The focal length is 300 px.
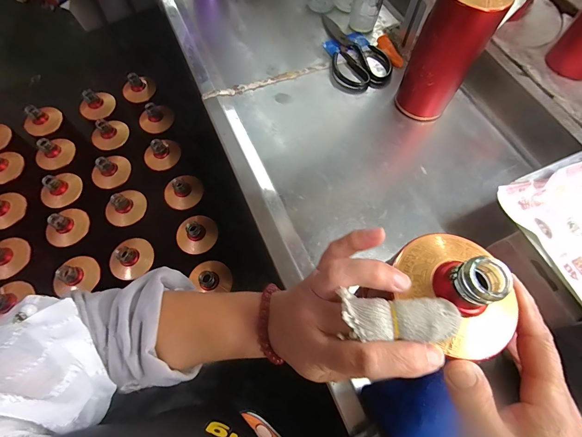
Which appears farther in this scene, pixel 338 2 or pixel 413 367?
pixel 338 2

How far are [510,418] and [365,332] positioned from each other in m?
0.105

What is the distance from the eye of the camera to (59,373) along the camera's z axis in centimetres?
21.7

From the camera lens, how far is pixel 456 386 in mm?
180

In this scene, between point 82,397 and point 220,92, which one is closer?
point 82,397

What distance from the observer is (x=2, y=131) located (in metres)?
0.694

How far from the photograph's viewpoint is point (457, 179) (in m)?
0.450

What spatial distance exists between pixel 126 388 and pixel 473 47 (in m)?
0.553

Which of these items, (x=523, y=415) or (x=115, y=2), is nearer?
(x=523, y=415)

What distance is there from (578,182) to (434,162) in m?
0.170

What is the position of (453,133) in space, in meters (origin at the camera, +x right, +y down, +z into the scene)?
(0.259, -0.136, 0.484)

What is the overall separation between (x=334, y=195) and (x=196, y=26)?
453mm

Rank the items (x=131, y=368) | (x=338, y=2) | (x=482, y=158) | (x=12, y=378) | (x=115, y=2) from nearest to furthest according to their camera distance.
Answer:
(x=12, y=378), (x=131, y=368), (x=482, y=158), (x=338, y=2), (x=115, y=2)

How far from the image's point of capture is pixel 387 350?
6.60 inches

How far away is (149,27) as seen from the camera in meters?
1.346

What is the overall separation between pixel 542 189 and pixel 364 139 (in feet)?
0.783

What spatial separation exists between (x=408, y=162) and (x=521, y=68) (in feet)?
0.866

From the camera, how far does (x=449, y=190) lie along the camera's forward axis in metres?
0.442

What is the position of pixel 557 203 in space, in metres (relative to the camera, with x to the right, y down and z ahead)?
(0.324, -0.018, 0.371)

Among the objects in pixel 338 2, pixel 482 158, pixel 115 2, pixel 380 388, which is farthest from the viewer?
pixel 115 2

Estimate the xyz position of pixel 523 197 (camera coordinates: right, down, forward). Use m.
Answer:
(0.273, -0.025, 0.358)

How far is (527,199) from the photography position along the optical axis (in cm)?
36.0

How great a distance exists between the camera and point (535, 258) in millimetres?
345
